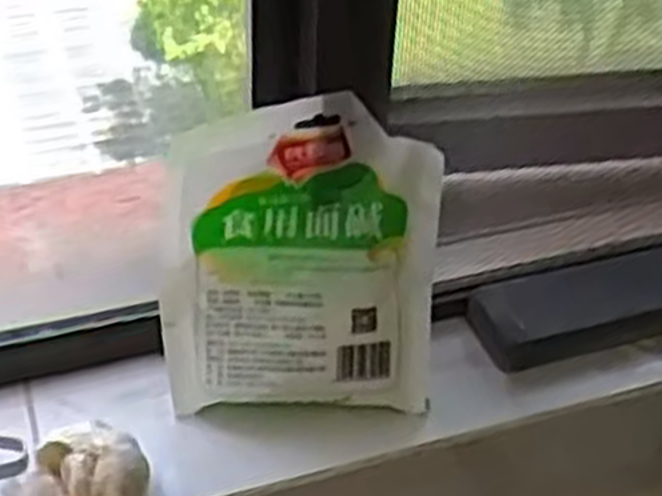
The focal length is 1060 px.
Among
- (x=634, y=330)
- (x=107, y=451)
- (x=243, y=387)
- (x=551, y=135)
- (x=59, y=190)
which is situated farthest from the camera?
(x=551, y=135)

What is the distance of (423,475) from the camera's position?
598 millimetres

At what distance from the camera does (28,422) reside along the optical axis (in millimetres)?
573

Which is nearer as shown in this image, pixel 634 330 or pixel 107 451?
pixel 107 451

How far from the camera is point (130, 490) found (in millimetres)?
509

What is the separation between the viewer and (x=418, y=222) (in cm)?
56.1

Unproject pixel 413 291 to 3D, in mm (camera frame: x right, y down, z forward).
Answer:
(44, 23, 570)

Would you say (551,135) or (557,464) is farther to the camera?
(551,135)

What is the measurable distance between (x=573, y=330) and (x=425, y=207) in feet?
0.43

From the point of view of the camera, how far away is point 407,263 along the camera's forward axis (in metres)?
0.57

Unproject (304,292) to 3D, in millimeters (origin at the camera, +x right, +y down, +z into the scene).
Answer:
(-14, 24, 559)

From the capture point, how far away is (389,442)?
0.59 meters

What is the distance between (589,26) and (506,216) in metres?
0.93

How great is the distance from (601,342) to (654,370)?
0.04 meters

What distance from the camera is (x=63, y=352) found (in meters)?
0.59

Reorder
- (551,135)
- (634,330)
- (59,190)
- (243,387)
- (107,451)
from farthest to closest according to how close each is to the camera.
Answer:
1. (551,135)
2. (59,190)
3. (634,330)
4. (243,387)
5. (107,451)

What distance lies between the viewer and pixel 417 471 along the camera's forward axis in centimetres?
59.6

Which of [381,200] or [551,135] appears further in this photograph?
[551,135]

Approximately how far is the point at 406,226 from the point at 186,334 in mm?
130

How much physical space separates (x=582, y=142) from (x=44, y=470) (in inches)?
26.56

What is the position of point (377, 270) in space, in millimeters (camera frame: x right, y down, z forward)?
(24, 12, 558)

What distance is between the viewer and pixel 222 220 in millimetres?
547
